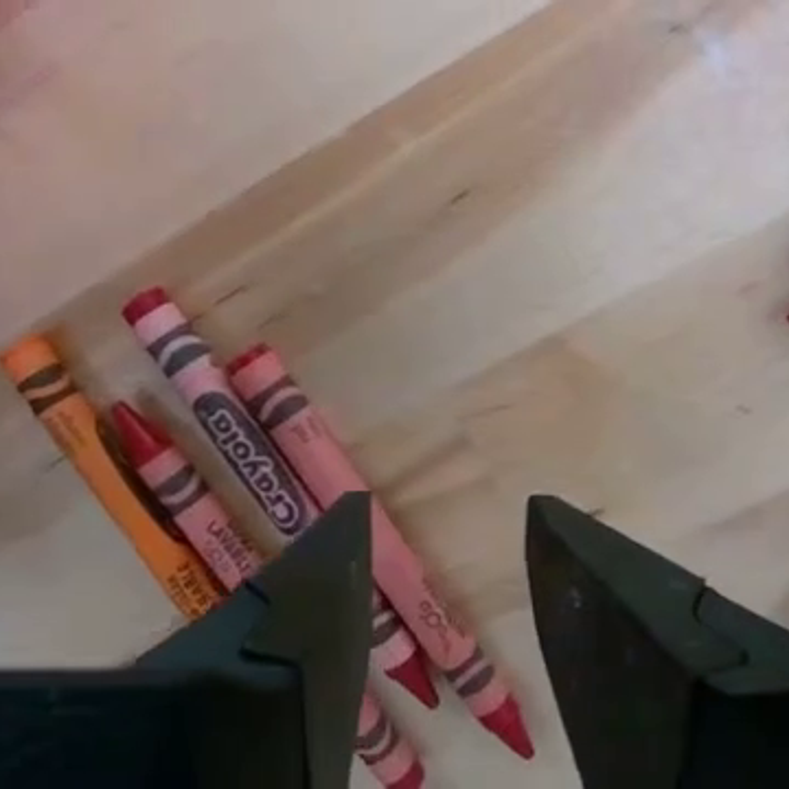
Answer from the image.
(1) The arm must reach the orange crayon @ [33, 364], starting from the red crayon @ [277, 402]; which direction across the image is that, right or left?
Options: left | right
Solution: left
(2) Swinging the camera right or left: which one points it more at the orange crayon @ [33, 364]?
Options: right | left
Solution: left
